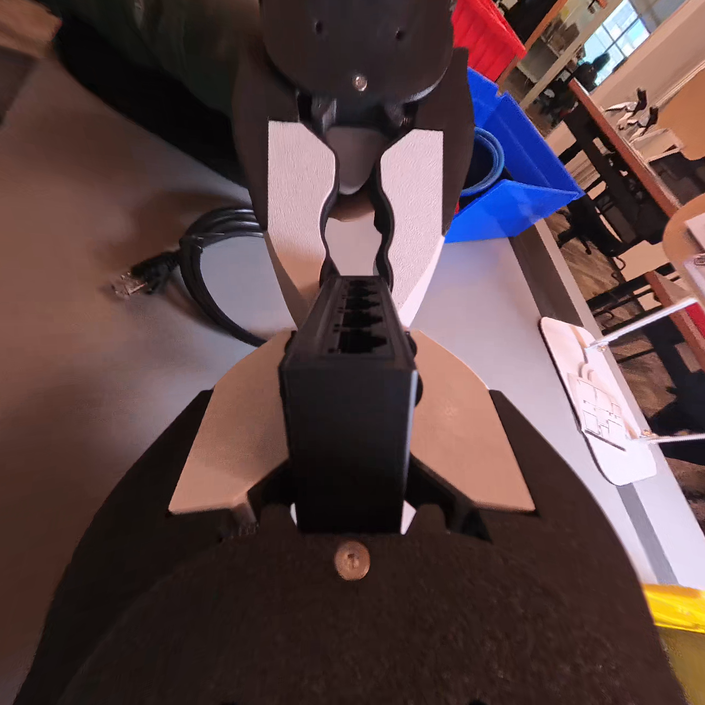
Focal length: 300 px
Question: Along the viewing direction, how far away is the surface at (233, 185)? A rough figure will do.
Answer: Roughly 24 centimeters from the viewpoint.

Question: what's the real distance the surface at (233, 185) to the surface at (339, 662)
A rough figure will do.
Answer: Around 29 centimeters.

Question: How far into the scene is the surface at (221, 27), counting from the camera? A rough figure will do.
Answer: I'd say 17 centimeters.

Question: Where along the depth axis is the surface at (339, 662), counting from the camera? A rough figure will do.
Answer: The depth is 4 centimeters.

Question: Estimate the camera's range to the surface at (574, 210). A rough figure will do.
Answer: Roughly 209 centimeters.

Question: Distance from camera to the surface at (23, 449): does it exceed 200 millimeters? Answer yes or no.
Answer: No

